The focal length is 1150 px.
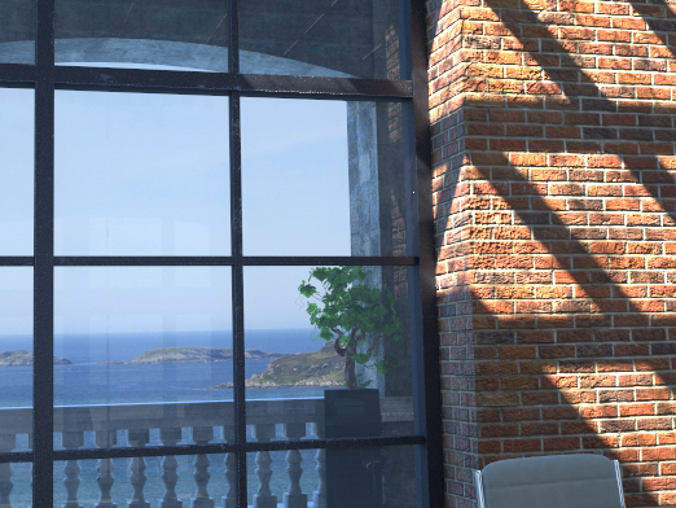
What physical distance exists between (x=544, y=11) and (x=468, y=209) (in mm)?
1013

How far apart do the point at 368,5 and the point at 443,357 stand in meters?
1.72

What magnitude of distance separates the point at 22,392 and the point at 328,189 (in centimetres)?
166

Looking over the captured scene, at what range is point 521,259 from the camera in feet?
16.8

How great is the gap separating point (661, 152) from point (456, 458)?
1702mm

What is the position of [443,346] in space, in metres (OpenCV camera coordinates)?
(0.48, 0.43, 5.33)

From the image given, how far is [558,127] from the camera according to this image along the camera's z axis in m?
5.23

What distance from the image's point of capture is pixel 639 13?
5420 mm

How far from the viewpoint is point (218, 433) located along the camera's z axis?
16.8 ft

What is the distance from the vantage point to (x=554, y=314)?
5.14m

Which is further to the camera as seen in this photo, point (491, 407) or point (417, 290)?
point (417, 290)

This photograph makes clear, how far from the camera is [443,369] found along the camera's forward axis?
5331 mm

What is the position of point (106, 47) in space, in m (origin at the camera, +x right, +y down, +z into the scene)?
(-1.05, -0.94, 5.14)

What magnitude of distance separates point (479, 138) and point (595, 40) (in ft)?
2.52

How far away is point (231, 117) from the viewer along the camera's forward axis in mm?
5259

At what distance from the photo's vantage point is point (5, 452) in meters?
4.85

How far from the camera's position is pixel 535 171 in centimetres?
518

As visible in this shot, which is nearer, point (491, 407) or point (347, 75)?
point (491, 407)

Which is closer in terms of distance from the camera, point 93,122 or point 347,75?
point 93,122

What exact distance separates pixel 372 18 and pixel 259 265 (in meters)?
1.33

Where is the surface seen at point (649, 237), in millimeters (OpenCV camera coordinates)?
(1426, -76, 5320)
